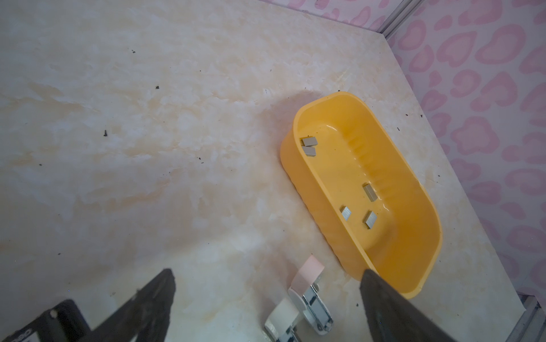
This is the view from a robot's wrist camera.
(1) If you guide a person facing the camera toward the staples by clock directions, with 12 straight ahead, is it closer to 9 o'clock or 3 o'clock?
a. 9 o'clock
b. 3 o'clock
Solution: a
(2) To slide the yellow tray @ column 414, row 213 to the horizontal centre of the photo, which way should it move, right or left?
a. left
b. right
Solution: a
